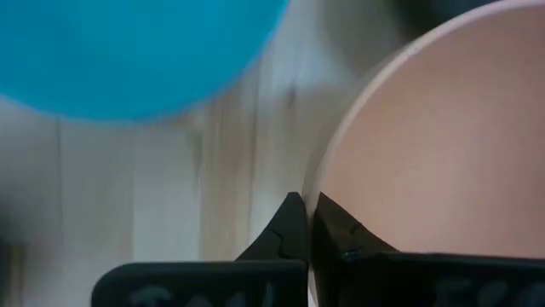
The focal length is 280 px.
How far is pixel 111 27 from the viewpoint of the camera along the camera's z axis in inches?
6.41

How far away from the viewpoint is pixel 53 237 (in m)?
0.18

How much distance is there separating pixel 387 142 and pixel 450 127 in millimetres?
33

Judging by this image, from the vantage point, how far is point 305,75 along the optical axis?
19.6 cm

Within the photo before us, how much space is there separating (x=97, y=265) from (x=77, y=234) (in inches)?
0.98

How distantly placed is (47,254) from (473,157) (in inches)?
10.20

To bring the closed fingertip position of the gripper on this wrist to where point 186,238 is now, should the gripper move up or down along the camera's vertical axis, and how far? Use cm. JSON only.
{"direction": "down", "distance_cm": 4.0}

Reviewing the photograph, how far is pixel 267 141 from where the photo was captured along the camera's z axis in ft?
0.65

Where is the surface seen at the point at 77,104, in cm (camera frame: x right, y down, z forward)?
(-8.0, -2.1, 11.2)

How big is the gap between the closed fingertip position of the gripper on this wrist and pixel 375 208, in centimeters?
4.2

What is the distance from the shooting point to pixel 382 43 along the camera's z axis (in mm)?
203

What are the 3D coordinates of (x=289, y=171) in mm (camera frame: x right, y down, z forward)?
(12, 12, 203)

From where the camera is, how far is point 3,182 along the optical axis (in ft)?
0.56

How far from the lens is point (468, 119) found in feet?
0.41

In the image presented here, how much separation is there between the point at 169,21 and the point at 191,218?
5.09 inches

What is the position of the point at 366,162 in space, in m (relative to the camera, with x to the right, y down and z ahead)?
(0.041, 0.003, 0.121)

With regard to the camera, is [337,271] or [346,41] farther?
[346,41]

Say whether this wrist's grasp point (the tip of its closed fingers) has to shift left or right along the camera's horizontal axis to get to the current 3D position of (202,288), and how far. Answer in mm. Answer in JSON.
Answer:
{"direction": "left", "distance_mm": 20}

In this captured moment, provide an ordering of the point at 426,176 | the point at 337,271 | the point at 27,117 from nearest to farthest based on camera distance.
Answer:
1. the point at 337,271
2. the point at 426,176
3. the point at 27,117

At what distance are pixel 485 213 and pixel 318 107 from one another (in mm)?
117

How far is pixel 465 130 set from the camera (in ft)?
0.42

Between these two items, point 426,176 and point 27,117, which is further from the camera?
point 27,117

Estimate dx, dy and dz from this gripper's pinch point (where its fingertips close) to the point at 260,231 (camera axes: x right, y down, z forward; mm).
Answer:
(-20, 38, 96)

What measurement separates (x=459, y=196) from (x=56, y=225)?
241 millimetres

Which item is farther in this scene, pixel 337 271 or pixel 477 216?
pixel 477 216

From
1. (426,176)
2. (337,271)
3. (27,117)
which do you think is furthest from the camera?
(27,117)

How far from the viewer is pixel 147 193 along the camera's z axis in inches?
7.36
